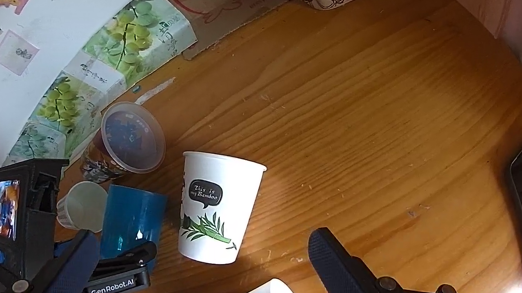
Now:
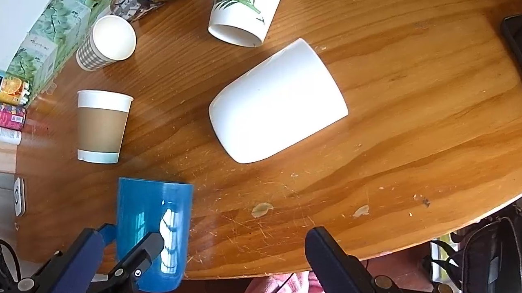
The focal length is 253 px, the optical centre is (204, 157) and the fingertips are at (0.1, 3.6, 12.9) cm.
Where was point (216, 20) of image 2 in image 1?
[184, 251]
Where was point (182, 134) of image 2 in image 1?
out of view
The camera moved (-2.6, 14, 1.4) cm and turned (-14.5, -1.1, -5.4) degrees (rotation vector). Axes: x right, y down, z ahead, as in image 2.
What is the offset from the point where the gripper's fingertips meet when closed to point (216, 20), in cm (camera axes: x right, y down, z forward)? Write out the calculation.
Same point in image 1: (184, 251)
Lens distortion: too large to triangulate
Depth: about 19.3 cm
Right of the camera: about 1.0 cm
Down from the camera: about -11.7 cm
From the fingertips = (right, down, depth) - fingertips = (1.0, -11.7, 19.3) - (0.1, 3.6, 12.9) = (0.9, -15.3, 6.4) cm
Would the fingertips close on that exact spot? no
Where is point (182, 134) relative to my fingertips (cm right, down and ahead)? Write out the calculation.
Same point in image 1: out of view, so can't triangulate
Depth: about 25.9 cm
Right of the camera = (x - centre x) * depth / focal length = (182 - 204) * 25.9 / 253 = -2.3 cm
Down from the camera = (y - centre y) * depth / focal length = (134 - 157) * 25.9 / 253 = -2.4 cm
From the fingertips = (right, down, depth) - fingertips = (-2.3, -2.4, 25.9) - (0.1, 3.6, 12.9) = (-2.4, -6.0, 13.0) cm
Would the fingertips close on that exact spot? no
